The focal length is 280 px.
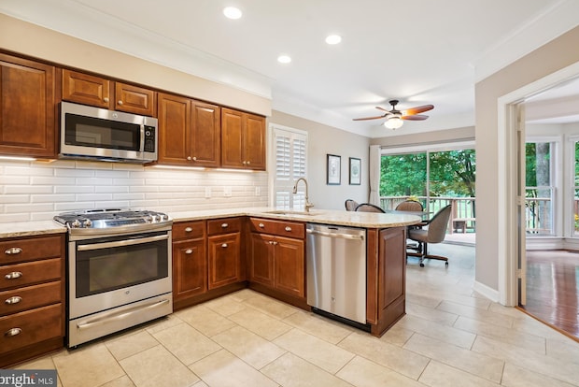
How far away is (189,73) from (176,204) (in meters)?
1.47

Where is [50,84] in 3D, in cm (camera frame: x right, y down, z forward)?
(-190, -87, 227)

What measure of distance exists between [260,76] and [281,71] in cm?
31

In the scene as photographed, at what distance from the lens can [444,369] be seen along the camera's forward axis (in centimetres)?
184

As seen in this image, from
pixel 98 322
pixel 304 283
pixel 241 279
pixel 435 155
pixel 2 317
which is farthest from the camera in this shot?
pixel 435 155

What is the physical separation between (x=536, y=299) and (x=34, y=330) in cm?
451

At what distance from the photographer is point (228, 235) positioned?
10.3 feet

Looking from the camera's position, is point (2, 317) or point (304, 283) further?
point (304, 283)

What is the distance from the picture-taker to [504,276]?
2.89 metres

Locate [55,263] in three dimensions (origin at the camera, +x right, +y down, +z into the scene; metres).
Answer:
(-1.65, 0.49, 2.02)

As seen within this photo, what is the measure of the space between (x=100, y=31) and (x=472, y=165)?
683 centimetres

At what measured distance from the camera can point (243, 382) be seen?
5.72 feet

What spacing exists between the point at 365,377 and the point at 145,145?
263cm

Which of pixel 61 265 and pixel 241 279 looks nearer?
pixel 61 265

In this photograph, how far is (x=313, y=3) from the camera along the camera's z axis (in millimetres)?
2303

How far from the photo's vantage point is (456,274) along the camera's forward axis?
3.93 metres

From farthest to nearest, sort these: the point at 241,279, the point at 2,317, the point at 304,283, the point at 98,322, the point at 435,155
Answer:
the point at 435,155 > the point at 241,279 > the point at 304,283 > the point at 98,322 > the point at 2,317

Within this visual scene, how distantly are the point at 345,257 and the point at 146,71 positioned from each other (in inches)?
102

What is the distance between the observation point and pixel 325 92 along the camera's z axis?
14.7ft

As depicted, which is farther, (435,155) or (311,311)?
(435,155)

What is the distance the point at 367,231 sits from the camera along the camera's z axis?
2.29m

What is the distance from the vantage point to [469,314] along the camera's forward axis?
2672mm

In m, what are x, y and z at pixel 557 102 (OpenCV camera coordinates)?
(4.54, -1.55, 4.79)
